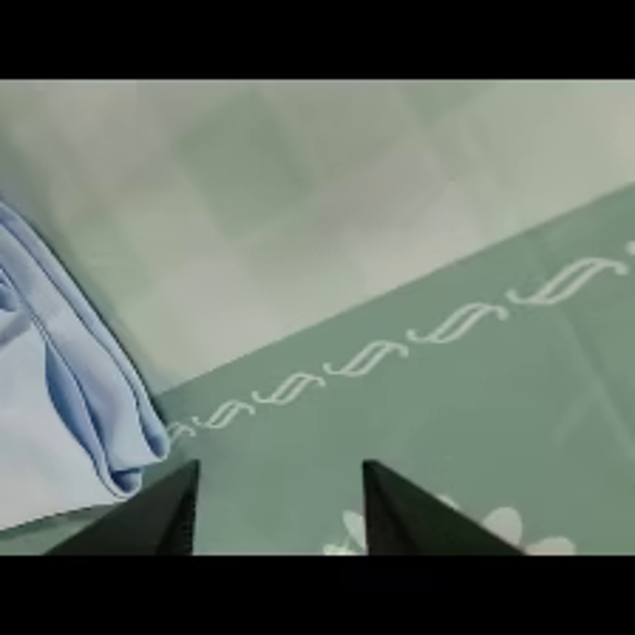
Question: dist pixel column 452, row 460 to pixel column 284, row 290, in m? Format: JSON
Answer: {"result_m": 0.089}

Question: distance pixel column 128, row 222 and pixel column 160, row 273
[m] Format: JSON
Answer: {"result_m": 0.024}

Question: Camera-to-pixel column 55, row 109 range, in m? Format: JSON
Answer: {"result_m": 0.255}

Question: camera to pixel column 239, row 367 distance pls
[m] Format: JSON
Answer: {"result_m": 0.271}

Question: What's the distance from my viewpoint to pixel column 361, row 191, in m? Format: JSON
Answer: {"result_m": 0.218}

